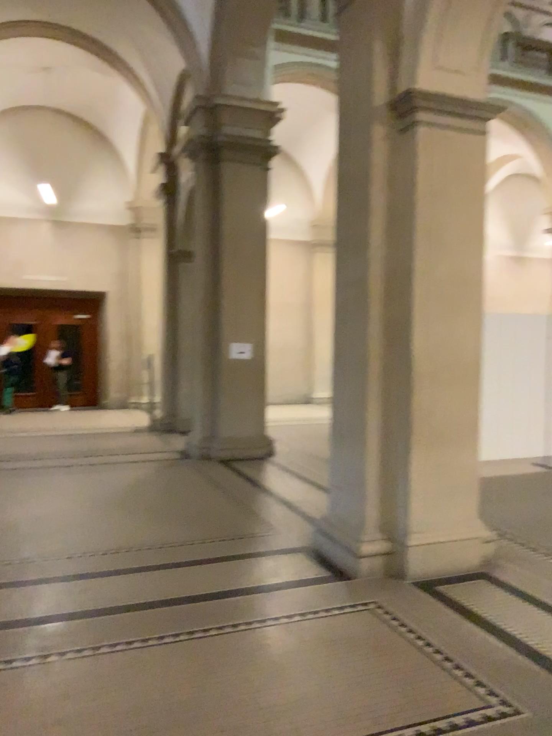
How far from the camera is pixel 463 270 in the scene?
418cm

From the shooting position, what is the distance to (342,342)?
168 inches

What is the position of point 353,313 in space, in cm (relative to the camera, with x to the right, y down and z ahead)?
(52, -36, 420)

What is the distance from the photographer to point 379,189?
411 cm

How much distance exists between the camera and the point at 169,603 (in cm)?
360

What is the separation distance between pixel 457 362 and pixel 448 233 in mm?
875

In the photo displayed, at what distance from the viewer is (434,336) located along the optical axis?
13.5 ft

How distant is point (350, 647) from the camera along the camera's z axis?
311 centimetres

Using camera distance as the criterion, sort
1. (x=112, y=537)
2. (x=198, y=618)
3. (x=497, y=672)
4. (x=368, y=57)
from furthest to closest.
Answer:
(x=112, y=537)
(x=368, y=57)
(x=198, y=618)
(x=497, y=672)

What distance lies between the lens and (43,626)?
3.30 metres

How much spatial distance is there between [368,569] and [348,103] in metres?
3.14

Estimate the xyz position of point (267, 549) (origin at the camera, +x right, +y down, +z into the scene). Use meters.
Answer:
(-0.07, 1.35, 4.54)

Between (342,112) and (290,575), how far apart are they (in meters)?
3.15

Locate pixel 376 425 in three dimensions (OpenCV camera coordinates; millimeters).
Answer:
(671, 402, 4152)

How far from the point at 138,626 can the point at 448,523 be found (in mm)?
2154

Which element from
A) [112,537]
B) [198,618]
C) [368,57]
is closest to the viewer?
[198,618]

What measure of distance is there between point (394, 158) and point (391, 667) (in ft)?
9.96

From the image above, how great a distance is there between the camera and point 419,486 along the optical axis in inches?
162

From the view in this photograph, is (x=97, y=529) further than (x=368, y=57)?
Yes

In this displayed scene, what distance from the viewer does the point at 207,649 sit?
3059 millimetres

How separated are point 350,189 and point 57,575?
3.22 meters

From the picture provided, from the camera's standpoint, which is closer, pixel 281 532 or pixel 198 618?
pixel 198 618
